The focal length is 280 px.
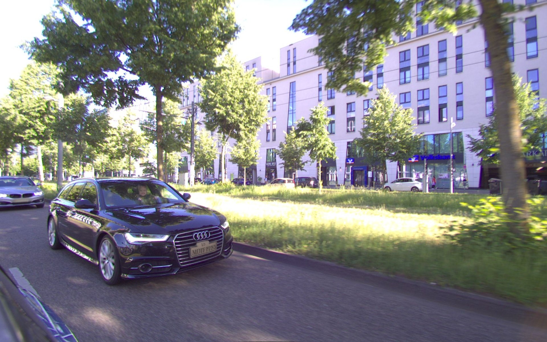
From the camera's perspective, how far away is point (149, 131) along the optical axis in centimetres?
3088

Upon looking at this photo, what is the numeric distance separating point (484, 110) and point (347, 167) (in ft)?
60.6

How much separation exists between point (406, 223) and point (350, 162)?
36.8m

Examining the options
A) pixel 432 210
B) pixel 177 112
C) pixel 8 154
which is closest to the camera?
pixel 432 210

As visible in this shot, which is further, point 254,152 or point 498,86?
point 254,152

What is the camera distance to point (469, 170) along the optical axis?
3394 centimetres

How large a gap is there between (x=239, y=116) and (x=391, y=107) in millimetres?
14395

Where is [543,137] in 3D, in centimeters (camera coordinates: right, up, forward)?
(1946, 227, 2018)

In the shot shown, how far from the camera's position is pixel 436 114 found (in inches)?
1431

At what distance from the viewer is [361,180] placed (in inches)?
1697

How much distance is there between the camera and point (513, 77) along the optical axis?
3.87 metres

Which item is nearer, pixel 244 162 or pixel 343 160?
pixel 244 162

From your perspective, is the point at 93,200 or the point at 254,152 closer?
the point at 93,200

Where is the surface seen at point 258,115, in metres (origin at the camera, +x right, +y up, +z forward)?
(-0.97, 4.74, 25.26)

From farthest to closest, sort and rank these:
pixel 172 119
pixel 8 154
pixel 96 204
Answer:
pixel 8 154
pixel 172 119
pixel 96 204

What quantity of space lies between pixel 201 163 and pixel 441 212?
1541 inches

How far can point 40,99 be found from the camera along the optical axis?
2110cm

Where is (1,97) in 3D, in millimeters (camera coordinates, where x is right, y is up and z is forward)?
(-20381, 5386, 21653)

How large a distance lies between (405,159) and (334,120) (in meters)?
10.3

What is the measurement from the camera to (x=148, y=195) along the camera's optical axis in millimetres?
6155

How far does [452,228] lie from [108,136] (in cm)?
1775

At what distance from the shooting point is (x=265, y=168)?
55917mm

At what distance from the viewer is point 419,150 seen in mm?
26078
